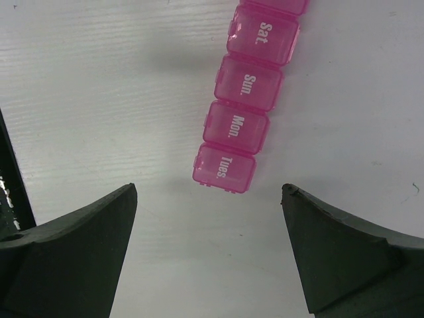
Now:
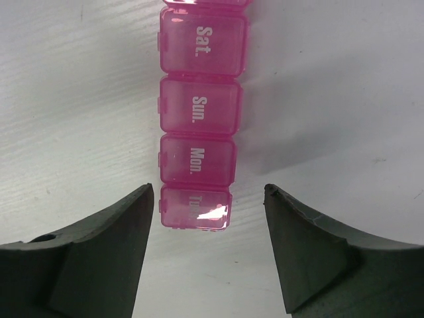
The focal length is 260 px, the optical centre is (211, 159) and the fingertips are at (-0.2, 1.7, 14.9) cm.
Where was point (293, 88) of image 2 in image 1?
[318, 90]
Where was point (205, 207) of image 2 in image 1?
[233, 169]
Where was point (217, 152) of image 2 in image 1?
[254, 122]
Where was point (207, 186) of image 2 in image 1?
[238, 151]
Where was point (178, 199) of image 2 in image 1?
[212, 157]
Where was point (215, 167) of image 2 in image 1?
[249, 135]
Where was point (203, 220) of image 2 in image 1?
[228, 180]
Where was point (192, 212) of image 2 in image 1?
[220, 172]
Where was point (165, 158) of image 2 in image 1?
[211, 120]
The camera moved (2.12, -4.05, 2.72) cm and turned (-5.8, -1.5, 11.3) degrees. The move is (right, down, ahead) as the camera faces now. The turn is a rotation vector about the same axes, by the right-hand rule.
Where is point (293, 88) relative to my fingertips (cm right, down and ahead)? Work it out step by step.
Same point in image 1: (318, 90)
Lens distortion: small
Without the rotation = (318, 90) rotated by (5.8, 1.5, -11.3) degrees = (311, 39)
Disparity in y = 39 - 88 = -49 px
Pixels from centre = 39 - 159 = -120 px
Depth = (focal length * move down - pixels from centre * move ahead) / disparity = (260 * (-4.05) - (-120) * 2.72) / (-49) = (-1053 - (-326.4)) / (-49) = -726.6 / (-49) = 14.8 cm
Right of the camera = (x - centre x) * depth / focal length = (293 - 211) * 14.8 / 260 = 4.7 cm
Down from the camera = (y - centre y) * depth / focal length = (88 - 159) * 14.8 / 260 = -4.0 cm
Offset = (right, down, depth) - fingertips = (4.7, -4.0, 14.8) - (-0.2, 1.7, 14.9) = (4.9, -5.7, -0.1) cm
Would the fingertips close on that exact spot? no
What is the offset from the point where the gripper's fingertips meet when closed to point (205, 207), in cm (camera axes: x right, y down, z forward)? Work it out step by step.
Same point in image 1: (233, 169)
Lens distortion: small
Without the rotation = (233, 169) rotated by (5.8, 1.5, -11.3) degrees = (239, 138)
Disparity in y = 138 - 207 = -69 px
Pixels from centre = 138 - 159 = -21 px
Depth = (focal length * move down - pixels from centre * move ahead) / disparity = (260 * (-4.05) - (-21) * 2.72) / (-69) = (-1053 - (-57.12)) / (-69) = -995.88 / (-69) = 14.4 cm
Right of the camera = (x - centre x) * depth / focal length = (205 - 211) * 14.4 / 260 = -0.3 cm
Down from the camera = (y - centre y) * depth / focal length = (207 - 159) * 14.4 / 260 = 2.7 cm
Offset = (right, down, depth) - fingertips = (-0.3, 2.7, 14.4) - (-0.2, 1.7, 14.9) = (-0.1, 1.0, -0.5) cm
Would the fingertips close on that exact spot? yes
